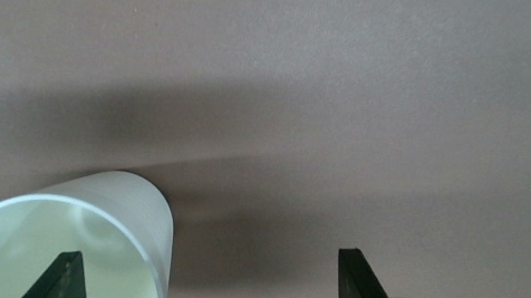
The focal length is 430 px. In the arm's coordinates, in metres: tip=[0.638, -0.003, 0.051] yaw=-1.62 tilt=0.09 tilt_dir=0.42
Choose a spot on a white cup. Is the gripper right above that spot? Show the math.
White cup: at (110, 214)
Where the gripper would land: (221, 212)
Error right in the image ≈ -0.029 m
Error up in the image ≈ 0.024 m
Image right, in the arm's axes = (cos(yaw), sin(yaw)) = (cos(-1.62), sin(-1.62)) = (-0.049, -0.999)
Image up, in the arm's axes = (-sin(yaw), cos(yaw)) = (0.999, -0.049)
Move = error right * image right + error up * image up = -0.029 * (-0.049, -0.999) + 0.024 * (0.999, -0.049) = (0.025, 0.028) m
Target = tip + move = (0.638, -0.003) + (0.025, 0.028) = (0.663, 0.025) m
Distance to move = sqrt(0.025^2 + 0.028^2) = 0.038 m
Lined up (within 0.02 m)? 0.038 >= 0.02, so no
